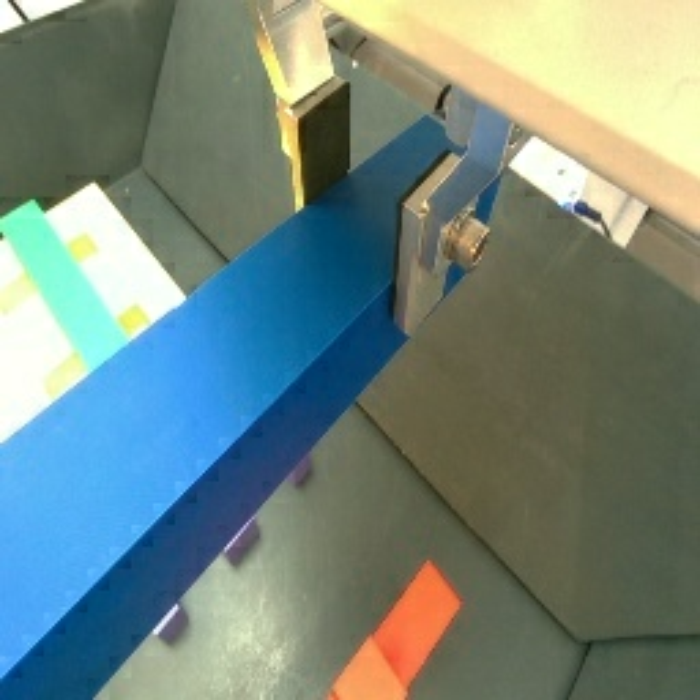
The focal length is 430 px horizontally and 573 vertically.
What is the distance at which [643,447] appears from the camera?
30.8 cm

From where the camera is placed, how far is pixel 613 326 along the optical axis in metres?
0.31

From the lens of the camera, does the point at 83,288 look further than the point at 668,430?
Yes

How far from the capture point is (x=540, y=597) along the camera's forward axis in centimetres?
34.8

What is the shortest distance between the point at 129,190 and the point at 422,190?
0.55 meters

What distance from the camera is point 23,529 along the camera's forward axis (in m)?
0.09

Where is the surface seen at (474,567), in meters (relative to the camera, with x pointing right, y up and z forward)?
(0.114, -0.141, 0.367)

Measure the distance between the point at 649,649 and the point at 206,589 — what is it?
0.34 m

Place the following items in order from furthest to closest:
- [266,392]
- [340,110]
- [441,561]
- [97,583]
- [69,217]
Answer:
1. [69,217]
2. [441,561]
3. [340,110]
4. [266,392]
5. [97,583]

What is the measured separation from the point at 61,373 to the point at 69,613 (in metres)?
0.35

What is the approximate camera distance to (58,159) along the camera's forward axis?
506 millimetres

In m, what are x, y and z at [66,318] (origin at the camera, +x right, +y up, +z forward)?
(-0.237, 0.020, 0.364)

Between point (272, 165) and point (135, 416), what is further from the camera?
point (272, 165)

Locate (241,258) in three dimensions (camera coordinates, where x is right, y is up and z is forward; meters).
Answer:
(-0.030, 0.021, 0.128)

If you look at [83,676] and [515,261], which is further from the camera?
[515,261]

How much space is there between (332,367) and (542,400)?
0.28 m

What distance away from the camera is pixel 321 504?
385 mm

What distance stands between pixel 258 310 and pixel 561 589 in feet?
1.10

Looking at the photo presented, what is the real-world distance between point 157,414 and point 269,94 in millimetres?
419

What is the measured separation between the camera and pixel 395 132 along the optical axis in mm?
386

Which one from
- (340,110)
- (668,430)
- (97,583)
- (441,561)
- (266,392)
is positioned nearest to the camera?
(97,583)

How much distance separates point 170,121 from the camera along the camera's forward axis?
1.770 ft

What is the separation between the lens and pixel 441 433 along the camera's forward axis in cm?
38.3
